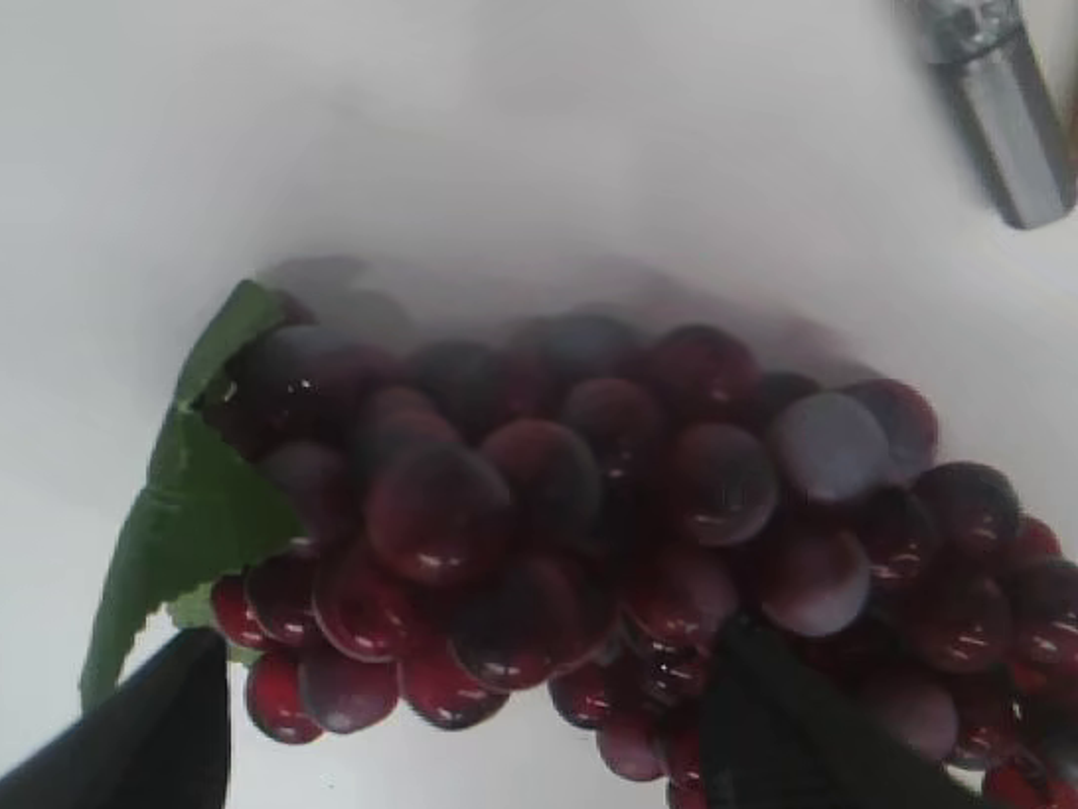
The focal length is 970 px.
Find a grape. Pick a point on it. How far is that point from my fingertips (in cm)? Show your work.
Where the fingertips would meet: pixel (464, 697), depth: about 12.0 cm
Grape: pixel (439, 504), depth: about 11.7 cm
Forward = object depth - fingertip depth = 11.7 - 12.0 = -0.3 cm
Right of the fingertips: about -0.3 cm
Down from the fingertips: about -2.4 cm
Total distance = sqrt(forward^2 + right^2 + down^2) = sqrt((-0.3)^2 + (-0.3)^2 + (-2.4)^2) = 2.4 cm
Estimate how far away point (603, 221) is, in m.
0.165
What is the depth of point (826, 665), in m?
0.151
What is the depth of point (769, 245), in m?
0.165
